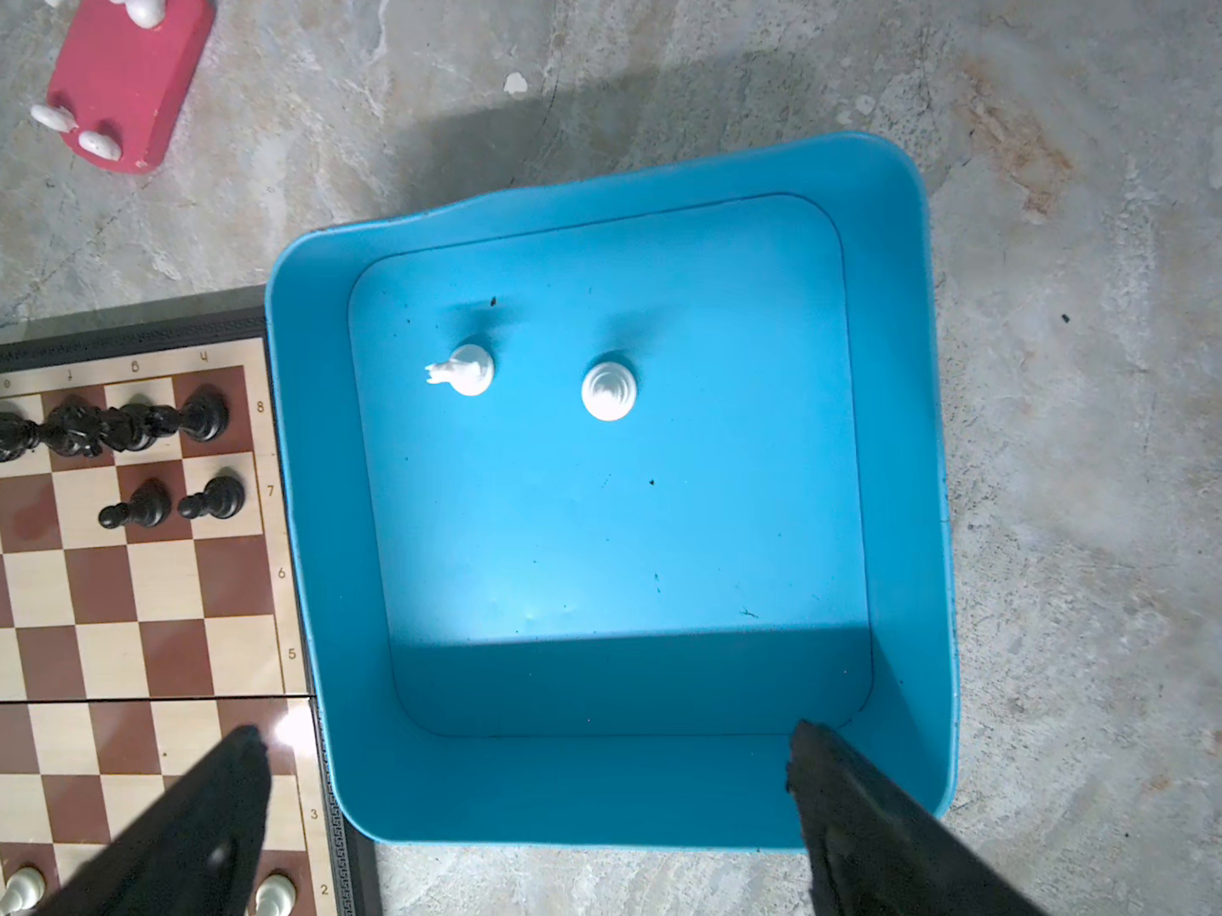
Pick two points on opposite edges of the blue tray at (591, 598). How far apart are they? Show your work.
Physical size ~ 18.6 cm
Edge pixels: (293, 546), (943, 478)
Apparent size = sqrt((943 - 293)**2 + (546 - 478)**2) = 654 px
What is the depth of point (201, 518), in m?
0.232
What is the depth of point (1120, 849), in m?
0.204
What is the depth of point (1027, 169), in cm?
19.1
